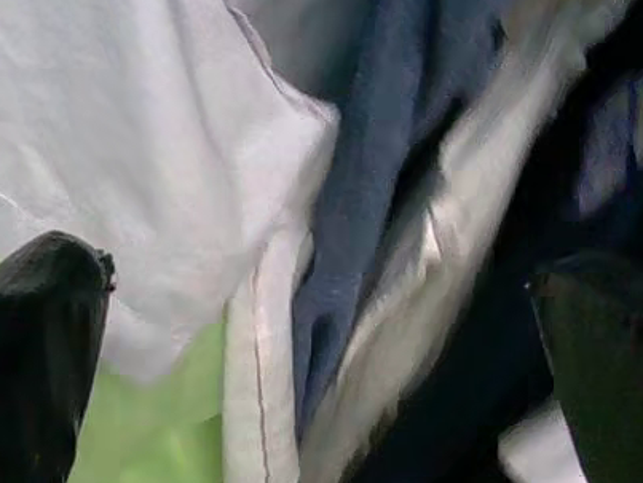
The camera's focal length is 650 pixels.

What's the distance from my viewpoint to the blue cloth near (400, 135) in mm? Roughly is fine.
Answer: 245 mm
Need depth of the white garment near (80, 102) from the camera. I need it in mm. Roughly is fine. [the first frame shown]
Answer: 184 mm
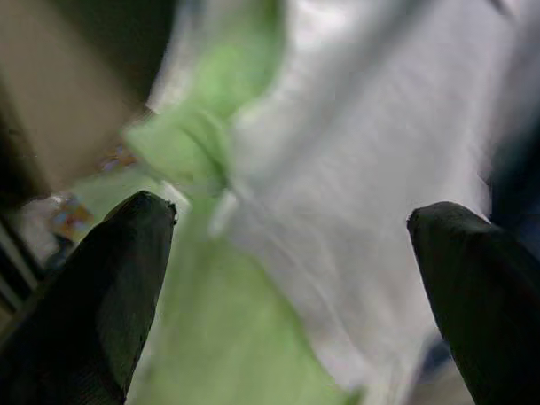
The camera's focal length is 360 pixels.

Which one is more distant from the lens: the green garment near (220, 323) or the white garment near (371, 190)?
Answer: the green garment
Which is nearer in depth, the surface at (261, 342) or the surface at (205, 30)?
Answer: the surface at (205, 30)
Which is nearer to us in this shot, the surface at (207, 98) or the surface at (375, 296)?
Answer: the surface at (375, 296)
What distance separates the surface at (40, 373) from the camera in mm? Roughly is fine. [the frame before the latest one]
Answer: 71 mm
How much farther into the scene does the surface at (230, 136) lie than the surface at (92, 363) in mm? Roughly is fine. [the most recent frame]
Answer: 140 mm
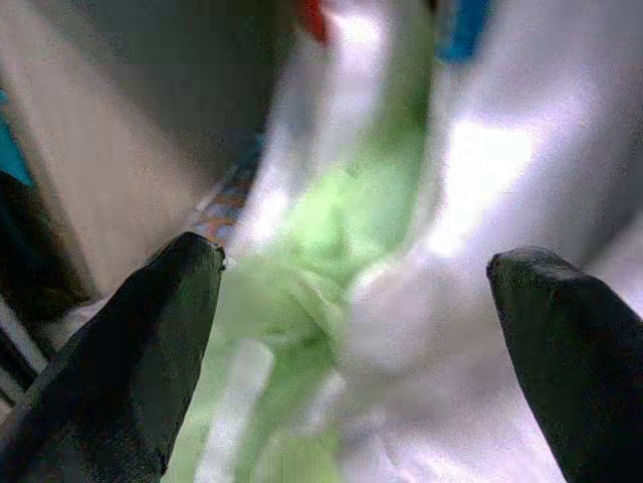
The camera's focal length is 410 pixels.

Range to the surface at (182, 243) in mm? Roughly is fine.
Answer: 90 mm
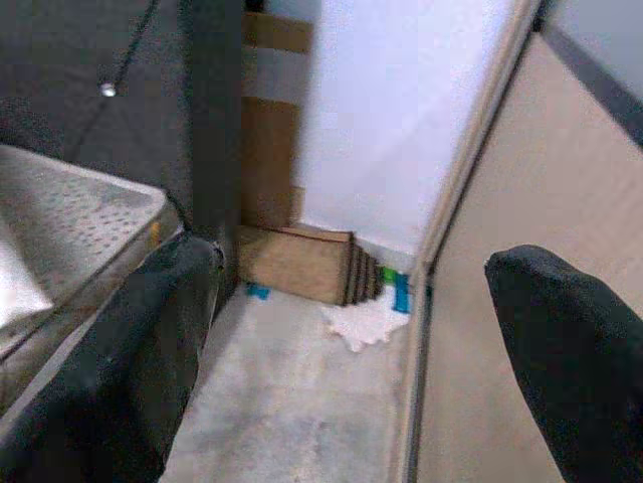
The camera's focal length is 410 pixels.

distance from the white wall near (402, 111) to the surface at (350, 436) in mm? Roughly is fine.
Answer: 682 mm
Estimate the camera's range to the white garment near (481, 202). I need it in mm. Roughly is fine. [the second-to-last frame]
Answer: 136 mm
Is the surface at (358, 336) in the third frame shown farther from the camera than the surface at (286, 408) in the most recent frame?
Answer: no
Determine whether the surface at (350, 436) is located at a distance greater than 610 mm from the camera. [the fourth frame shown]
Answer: yes
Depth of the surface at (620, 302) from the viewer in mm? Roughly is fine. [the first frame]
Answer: 82 mm
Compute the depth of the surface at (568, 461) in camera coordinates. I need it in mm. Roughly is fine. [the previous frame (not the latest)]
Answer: 73 mm
